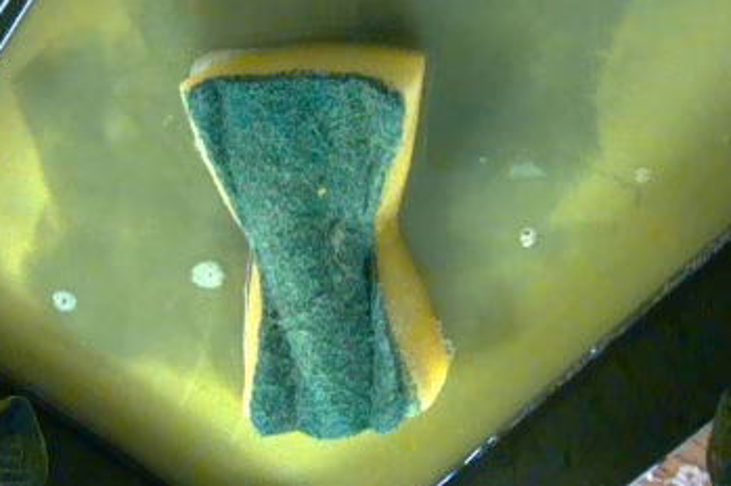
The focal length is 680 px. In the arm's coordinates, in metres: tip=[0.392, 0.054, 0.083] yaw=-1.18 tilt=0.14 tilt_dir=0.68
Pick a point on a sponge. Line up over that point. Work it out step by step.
Sponge: pixel (302, 109)
Where the gripper would land: (386, 270)
Error right in the image ≈ -0.017 m
Error up in the image ≈ 0.036 m
Image right, in the arm's axes = (cos(yaw), sin(yaw)) = (cos(-1.18), sin(-1.18)) = (0.381, -0.925)
Image up, in the arm's axes = (-sin(yaw), cos(yaw)) = (0.925, 0.381)
Move = error right × image right + error up × image up = -0.017 × (0.381, -0.925) + 0.036 × (0.925, 0.381) = (0.027, 0.029) m
New position = tip + move = (0.392, 0.054) + (0.027, 0.029) = (0.419, 0.083) m
Distance to move = √(0.027² + 0.029²) = 0.040 m
Lined up already (within 0.02 m)? 0.040 ≥ 0.02, so no
